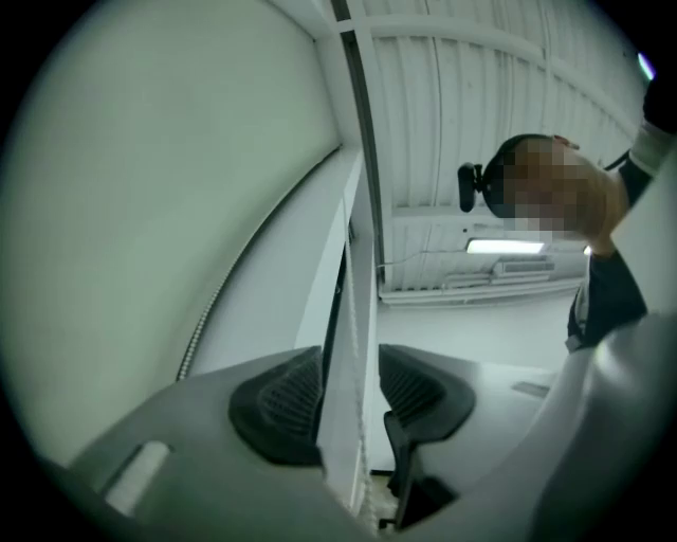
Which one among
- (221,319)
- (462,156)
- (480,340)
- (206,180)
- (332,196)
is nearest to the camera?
(206,180)

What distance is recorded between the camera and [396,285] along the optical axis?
8.465 feet

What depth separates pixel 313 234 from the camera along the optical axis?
1.011 feet

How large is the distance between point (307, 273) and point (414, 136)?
1.452m

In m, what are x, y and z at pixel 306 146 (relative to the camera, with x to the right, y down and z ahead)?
(-0.135, -0.433, 0.471)

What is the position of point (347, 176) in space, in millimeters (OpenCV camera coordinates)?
(11, -323, 506)

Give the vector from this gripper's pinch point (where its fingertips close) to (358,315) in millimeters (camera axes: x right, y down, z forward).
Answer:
(83, 256, 912)

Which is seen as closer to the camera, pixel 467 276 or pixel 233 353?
pixel 233 353

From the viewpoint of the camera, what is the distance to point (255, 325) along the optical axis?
0.651 ft

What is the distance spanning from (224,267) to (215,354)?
0.434 feet

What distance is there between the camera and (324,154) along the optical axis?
65.9 centimetres

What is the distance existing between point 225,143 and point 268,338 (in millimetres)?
310

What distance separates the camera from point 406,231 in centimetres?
173.7

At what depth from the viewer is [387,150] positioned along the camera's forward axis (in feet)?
3.268

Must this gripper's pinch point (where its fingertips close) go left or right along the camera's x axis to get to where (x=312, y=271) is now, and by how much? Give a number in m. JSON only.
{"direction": "left", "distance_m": 0.058}

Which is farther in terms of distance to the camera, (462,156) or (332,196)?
(462,156)

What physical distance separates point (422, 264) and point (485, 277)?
1056mm

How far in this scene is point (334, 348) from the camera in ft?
2.998

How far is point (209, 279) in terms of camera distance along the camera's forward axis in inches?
7.49

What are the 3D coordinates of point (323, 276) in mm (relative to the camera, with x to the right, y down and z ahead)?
(-35, 13, 263)

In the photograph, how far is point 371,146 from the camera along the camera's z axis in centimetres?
101.0

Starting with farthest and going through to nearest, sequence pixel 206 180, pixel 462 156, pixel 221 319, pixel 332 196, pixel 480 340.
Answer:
pixel 480 340 > pixel 462 156 > pixel 332 196 > pixel 221 319 > pixel 206 180

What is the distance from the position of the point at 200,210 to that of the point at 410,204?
1.683 metres

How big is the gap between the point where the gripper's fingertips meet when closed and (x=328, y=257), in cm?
20.0

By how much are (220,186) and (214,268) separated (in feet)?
0.413

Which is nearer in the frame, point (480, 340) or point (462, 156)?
point (462, 156)

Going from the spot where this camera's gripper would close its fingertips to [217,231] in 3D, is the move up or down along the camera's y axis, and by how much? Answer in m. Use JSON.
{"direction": "up", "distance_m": 0.110}
